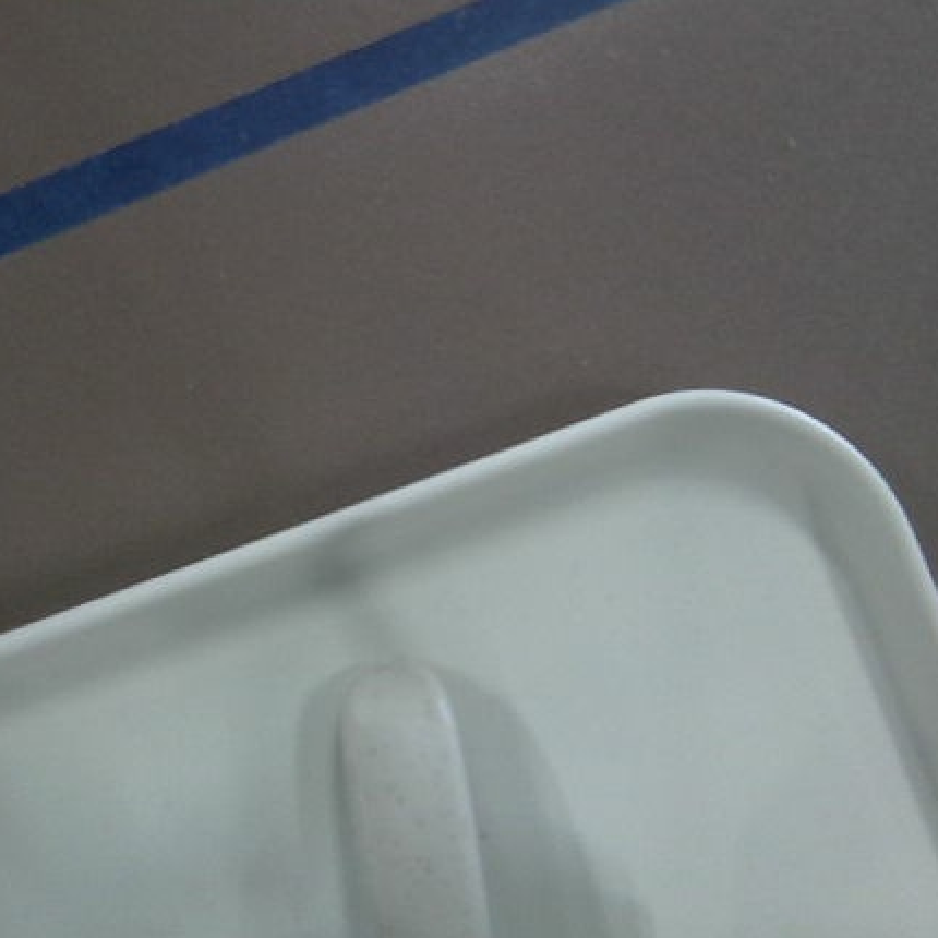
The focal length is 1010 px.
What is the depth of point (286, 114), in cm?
17.1
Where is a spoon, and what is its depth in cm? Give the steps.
Position in the image: (406, 847)
Endpoints: (341, 834), (473, 817)
Size in the image = √((473 − 341)² + (834 − 817)²) = 133 px
True size ≈ 2.1 cm
Depth = focal length × true size / size in the image = 1010 × 2.1 / 133 = 15.9 cm
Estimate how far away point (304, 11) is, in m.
0.17
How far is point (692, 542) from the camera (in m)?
0.17
